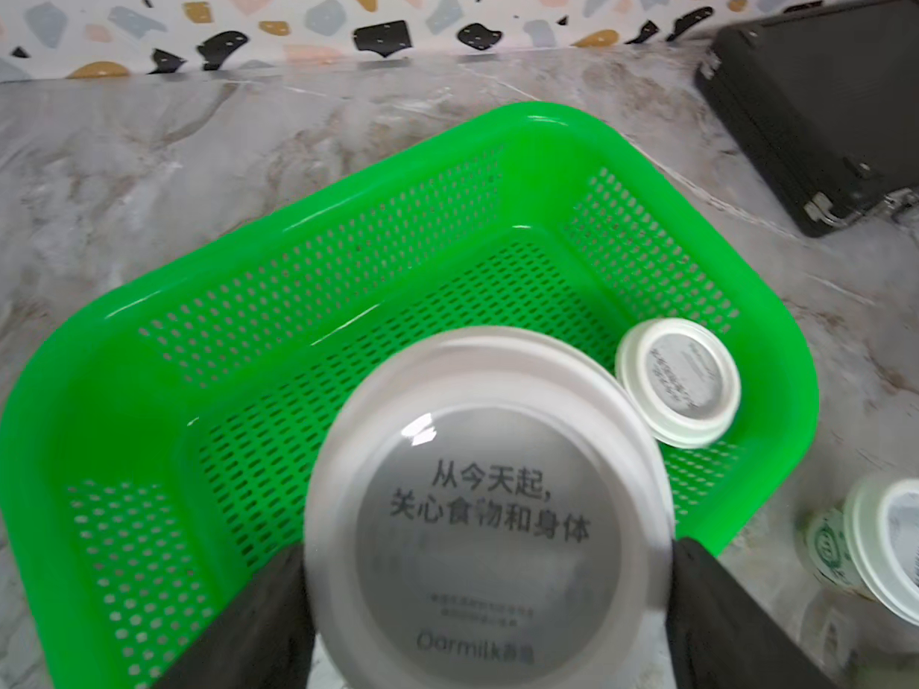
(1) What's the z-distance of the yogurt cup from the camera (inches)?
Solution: Somewhere near 3.4 inches.
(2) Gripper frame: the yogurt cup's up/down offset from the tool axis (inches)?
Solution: Just 0.5 inches up.
